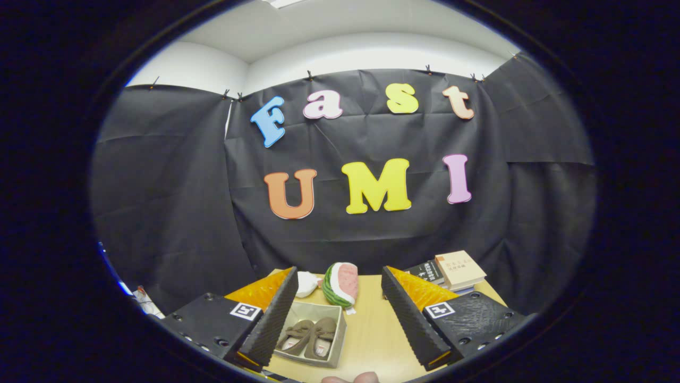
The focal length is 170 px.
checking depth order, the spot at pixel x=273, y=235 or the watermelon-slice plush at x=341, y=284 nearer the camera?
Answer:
The watermelon-slice plush at x=341, y=284
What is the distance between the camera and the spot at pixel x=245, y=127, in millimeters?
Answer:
951 millimeters
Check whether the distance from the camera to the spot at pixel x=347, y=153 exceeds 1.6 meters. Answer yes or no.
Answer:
No
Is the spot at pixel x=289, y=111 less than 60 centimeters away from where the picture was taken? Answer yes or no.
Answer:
No
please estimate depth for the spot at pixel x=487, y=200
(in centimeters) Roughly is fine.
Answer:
77 centimeters
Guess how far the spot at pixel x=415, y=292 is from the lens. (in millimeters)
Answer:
92 millimeters
